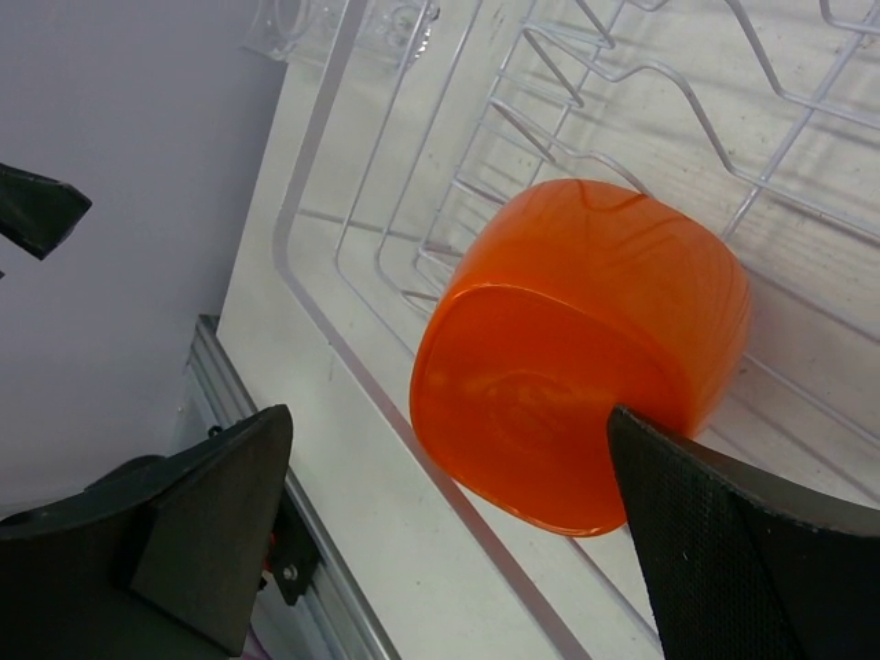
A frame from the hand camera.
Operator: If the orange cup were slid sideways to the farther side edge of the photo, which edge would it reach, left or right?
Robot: left
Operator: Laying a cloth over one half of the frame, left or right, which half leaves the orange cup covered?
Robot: right
